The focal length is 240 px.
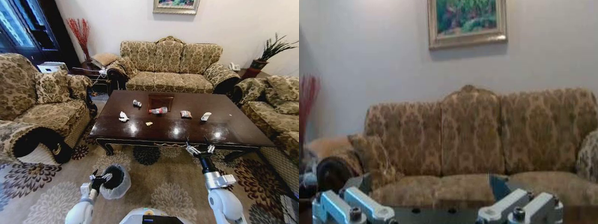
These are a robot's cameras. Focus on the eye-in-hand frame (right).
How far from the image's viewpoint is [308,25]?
261.1cm

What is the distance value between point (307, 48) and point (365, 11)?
765mm

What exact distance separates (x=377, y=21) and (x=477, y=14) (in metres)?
1.061

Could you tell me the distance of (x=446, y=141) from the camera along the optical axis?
2.179 m

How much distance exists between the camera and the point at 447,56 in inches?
98.54

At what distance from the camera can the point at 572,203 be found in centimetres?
148.8

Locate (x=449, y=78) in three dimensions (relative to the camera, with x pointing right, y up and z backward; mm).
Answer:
(-1, 259, -2499)

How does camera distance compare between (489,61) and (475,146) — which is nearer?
(475,146)

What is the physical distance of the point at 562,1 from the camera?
242.2cm

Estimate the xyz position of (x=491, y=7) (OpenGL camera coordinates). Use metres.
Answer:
(0.420, 0.774, -2.463)

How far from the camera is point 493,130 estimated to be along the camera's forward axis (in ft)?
7.120

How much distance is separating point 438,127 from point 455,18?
0.876 meters

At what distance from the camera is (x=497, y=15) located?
2.462 meters

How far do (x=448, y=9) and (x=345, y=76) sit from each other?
48.93 inches

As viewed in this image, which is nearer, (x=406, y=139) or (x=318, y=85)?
(x=406, y=139)

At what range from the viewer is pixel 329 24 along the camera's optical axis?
2591mm

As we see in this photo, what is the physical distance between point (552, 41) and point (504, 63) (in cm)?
45.6

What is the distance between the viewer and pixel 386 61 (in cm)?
254.4

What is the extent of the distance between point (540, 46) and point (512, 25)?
0.297m

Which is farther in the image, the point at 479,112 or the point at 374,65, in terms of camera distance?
the point at 374,65

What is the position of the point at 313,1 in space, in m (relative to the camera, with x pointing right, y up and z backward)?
(-1.566, 0.957, -2.606)
